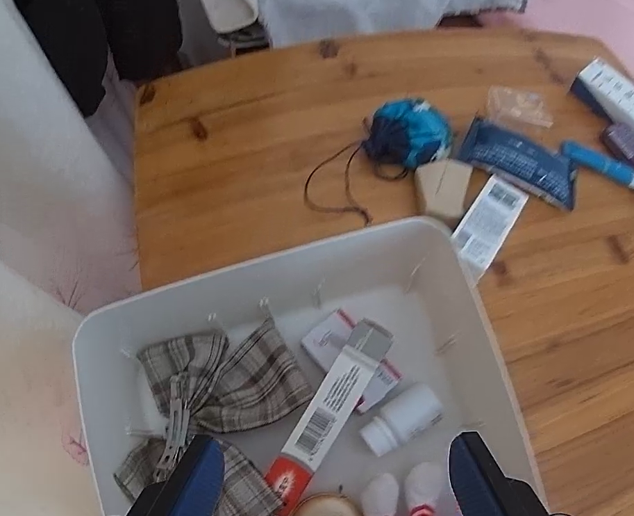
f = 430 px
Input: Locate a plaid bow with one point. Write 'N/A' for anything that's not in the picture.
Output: column 228, row 382
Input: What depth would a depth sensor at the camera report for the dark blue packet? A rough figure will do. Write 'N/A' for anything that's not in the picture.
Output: 15 inches.
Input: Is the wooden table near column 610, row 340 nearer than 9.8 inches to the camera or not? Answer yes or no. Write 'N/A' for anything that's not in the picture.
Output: No.
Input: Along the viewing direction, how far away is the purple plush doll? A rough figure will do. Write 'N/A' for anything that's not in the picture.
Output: N/A
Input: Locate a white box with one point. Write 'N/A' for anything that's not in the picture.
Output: column 489, row 218
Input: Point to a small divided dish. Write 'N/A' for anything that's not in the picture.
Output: N/A
